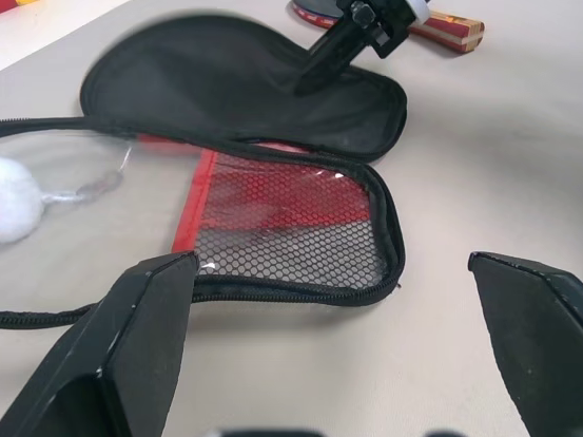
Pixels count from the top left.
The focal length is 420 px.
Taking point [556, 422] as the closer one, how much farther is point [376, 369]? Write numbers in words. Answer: Twelve centimetres
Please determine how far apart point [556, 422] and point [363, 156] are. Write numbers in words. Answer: Twenty-four centimetres
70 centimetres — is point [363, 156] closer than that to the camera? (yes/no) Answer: Yes
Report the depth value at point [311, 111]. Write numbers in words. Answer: Thirty-five centimetres
